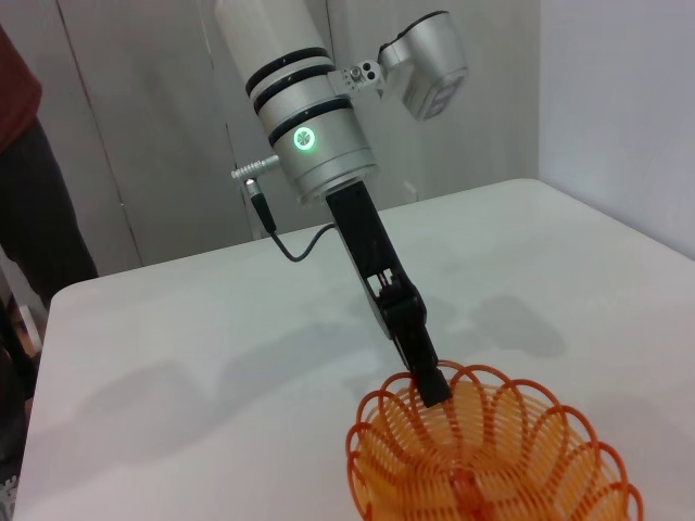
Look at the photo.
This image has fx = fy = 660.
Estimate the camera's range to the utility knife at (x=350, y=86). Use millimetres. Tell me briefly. I'd need a view that shows the utility knife, and this one doesn't.
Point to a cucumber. I don't see a cucumber.
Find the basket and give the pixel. (x=489, y=455)
